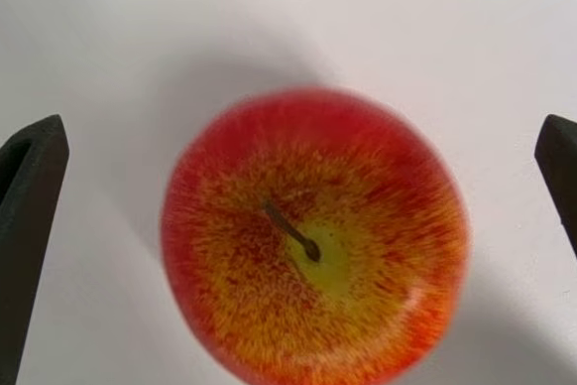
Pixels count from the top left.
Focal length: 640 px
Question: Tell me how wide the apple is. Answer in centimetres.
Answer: 7.4

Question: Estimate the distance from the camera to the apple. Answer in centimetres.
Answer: 15.1

